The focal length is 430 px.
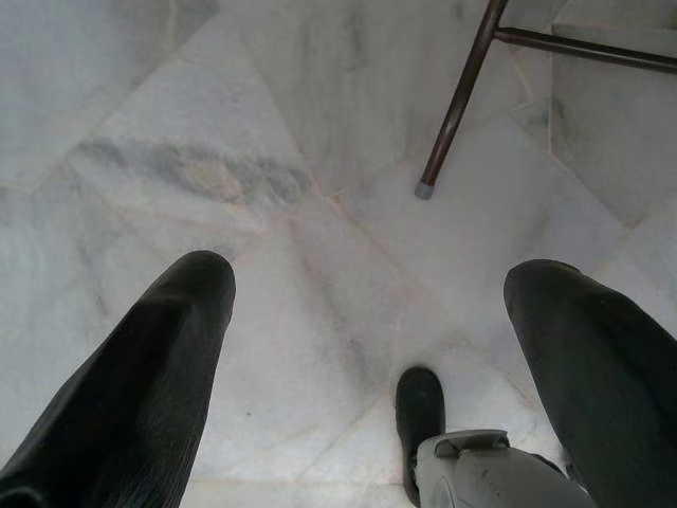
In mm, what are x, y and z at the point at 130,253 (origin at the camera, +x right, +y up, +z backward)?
(-332, 2, -677)

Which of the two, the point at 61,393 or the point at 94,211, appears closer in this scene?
the point at 61,393

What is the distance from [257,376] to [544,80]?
63.0 centimetres

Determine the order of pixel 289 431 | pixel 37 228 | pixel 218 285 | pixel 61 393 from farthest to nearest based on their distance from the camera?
pixel 37 228 → pixel 289 431 → pixel 218 285 → pixel 61 393

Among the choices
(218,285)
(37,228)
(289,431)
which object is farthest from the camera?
(37,228)

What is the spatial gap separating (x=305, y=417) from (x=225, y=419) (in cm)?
11.9

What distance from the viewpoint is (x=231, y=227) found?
0.668m

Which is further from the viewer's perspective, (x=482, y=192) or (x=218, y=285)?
(x=482, y=192)

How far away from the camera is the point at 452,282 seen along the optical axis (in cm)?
64.0

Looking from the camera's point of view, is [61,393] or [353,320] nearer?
[61,393]

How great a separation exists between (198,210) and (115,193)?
0.140 m

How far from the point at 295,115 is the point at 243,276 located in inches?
10.38

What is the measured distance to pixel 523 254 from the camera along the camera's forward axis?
642 mm

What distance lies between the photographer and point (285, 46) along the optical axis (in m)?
0.688

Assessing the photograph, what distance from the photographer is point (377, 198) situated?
0.657 metres

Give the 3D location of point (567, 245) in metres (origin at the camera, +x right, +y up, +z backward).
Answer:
(0.337, 0.014, -0.641)

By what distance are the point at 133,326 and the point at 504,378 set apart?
64.0 cm

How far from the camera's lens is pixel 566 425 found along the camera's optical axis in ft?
0.262

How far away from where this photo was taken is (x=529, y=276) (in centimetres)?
9.6

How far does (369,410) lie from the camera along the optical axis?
24.81 inches

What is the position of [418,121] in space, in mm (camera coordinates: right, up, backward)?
(118, 206, -666)

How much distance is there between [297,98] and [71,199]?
1.305 ft

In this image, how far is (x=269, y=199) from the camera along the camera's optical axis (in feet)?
2.191
